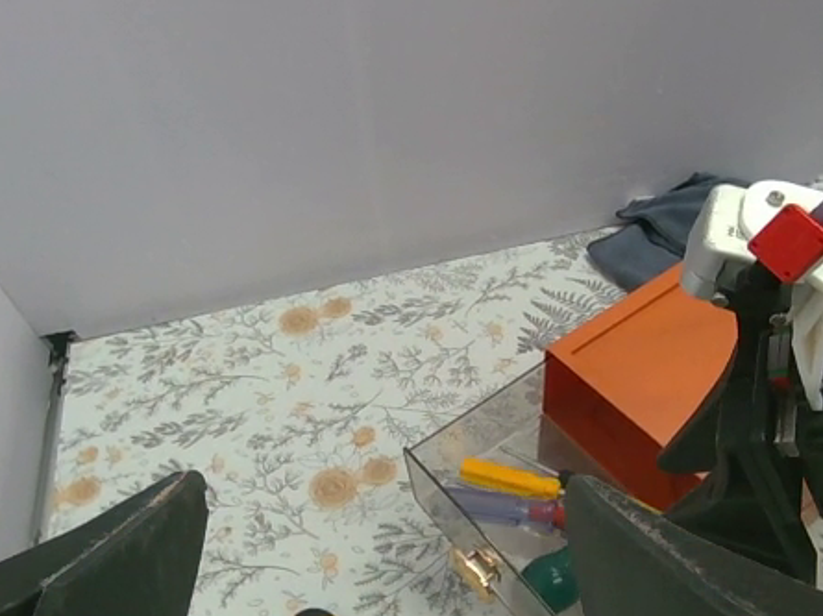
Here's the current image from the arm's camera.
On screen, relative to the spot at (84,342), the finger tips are lower.
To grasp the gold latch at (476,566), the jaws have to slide right.
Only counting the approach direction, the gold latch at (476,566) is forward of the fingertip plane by 4 inches.
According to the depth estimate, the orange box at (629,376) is 18 inches from the camera.
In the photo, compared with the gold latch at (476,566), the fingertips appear higher.
